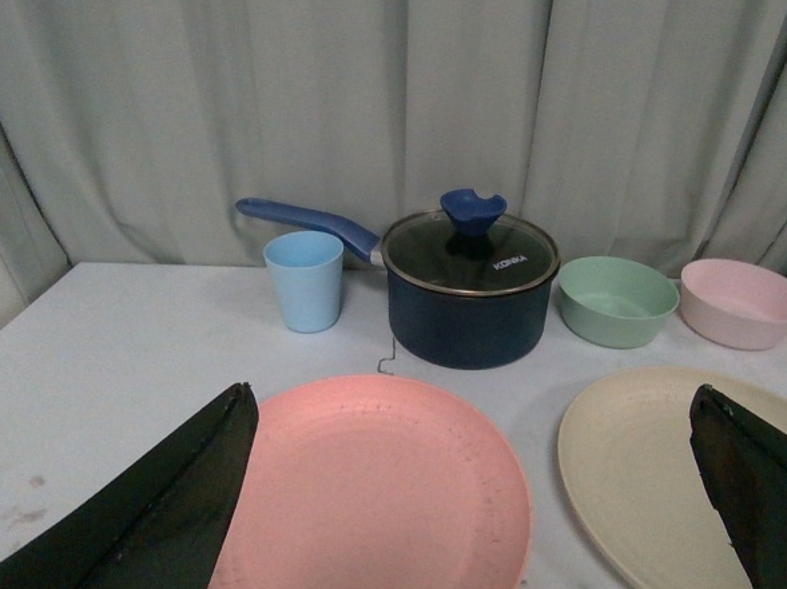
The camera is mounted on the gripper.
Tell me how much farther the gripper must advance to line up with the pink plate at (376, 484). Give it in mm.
181mm
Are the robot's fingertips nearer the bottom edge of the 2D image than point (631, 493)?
no
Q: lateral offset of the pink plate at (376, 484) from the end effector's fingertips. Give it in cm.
3.6cm to the left
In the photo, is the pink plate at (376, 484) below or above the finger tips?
below
